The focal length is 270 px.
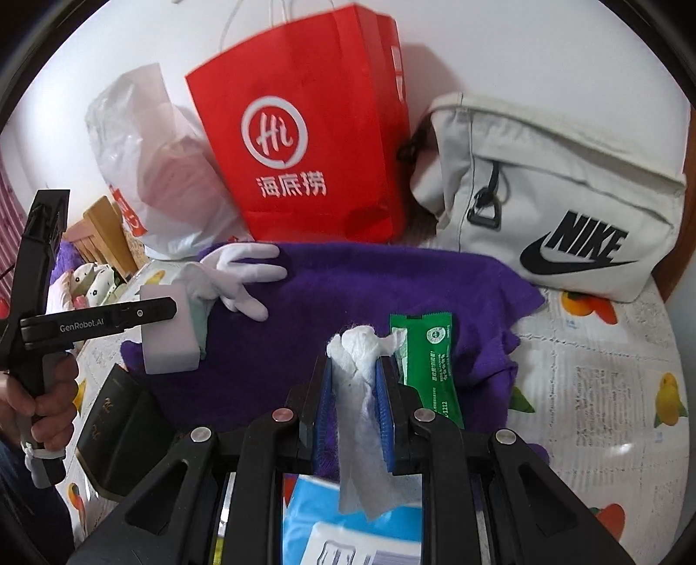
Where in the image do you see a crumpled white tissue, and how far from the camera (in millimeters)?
(359,391), 110 millimeters

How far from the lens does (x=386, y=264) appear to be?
267mm

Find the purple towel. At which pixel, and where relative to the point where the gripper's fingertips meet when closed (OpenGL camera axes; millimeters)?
(331, 296), offset (-24, 36, -144)

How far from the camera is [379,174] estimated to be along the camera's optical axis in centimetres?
24.2

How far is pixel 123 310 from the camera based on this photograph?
5.47 inches

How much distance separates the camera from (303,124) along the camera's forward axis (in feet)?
0.72

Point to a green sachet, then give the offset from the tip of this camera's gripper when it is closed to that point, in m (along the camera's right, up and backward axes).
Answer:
[429, 361], offset (0.057, -0.014, -0.067)

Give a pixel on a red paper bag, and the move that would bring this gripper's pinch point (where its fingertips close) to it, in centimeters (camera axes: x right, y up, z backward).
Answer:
(305, 144), offset (-5.0, 18.9, -10.7)

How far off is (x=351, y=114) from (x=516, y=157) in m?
0.15

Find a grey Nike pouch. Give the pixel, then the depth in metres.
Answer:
(561,200), 0.171 metres

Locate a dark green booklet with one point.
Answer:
(118, 430)

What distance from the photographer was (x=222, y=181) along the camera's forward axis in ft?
1.16

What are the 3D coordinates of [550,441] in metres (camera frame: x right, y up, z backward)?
(0.153, -0.114, -0.142)

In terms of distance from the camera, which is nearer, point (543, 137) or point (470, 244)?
point (543, 137)

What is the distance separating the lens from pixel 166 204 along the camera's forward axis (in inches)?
11.46

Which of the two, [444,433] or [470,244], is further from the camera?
[470,244]

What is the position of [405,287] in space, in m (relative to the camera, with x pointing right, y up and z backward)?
(0.051, 0.008, -0.260)

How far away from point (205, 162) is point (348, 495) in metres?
0.45

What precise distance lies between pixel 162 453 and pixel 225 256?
0.22 metres

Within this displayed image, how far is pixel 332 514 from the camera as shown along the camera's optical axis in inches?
3.89

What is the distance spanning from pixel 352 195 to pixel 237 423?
0.792ft

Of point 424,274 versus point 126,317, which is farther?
point 424,274

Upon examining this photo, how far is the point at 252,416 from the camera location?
0.19 metres
